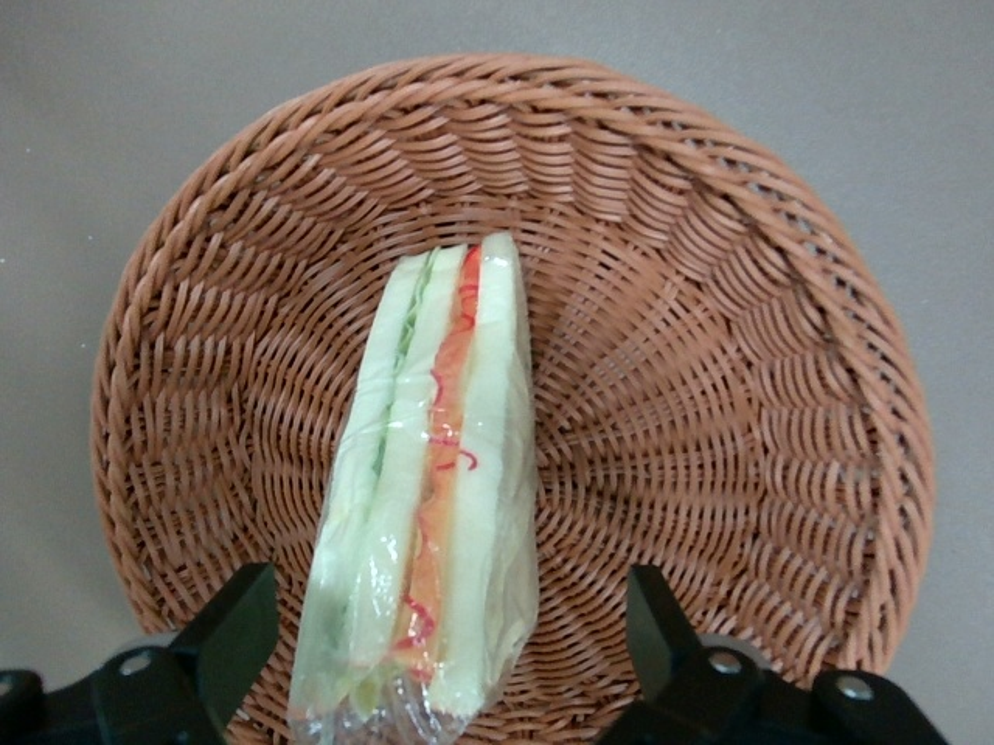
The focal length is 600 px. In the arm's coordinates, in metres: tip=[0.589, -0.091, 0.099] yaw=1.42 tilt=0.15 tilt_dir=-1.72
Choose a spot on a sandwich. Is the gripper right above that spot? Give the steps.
Sandwich: pixel (427, 512)
Where the gripper would land: (456, 573)
Offset right in the image ~ -0.007 m
Offset up in the image ~ 0.019 m
Image right, in the arm's axes = (cos(yaw), sin(yaw)) = (cos(1.42), sin(1.42)) = (0.150, 0.989)
Image up, in the arm's axes = (-sin(yaw), cos(yaw)) = (-0.989, 0.150)
Move = offset right * image right + offset up * image up = -0.007 * (0.150, 0.989) + 0.019 * (-0.989, 0.150) = (-0.020, -0.004) m
New position = tip + move = (0.589, -0.091) + (-0.020, -0.004) = (0.569, -0.095) m
Length of the move = sqrt((-0.020)**2 + (-0.004)**2) = 0.02040 m
Lined up (within 0.02 m)? 0.02040 >= 0.02, so no
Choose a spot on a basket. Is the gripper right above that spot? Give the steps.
Basket: pixel (730, 357)
Where the gripper would land: (456, 573)
Offset right in the image ~ 0.087 m
Offset up in the image ~ 0.049 m
Image right, in the arm's axes = (cos(yaw), sin(yaw)) = (cos(1.42), sin(1.42)) = (0.150, 0.989)
Image up, in the arm's axes = (-sin(yaw), cos(yaw)) = (-0.989, 0.150)
Move = offset right * image right + offset up * image up = 0.087 * (0.150, 0.989) + 0.049 * (-0.989, 0.150) = (-0.035, 0.093) m
New position = tip + move = (0.589, -0.091) + (-0.035, 0.093) = (0.554, 0.002) m
Length of the move = sqrt((-0.035)**2 + 0.093**2) = 0.099 m
Lined up (within 0.02 m)? 0.099 >= 0.02, so no
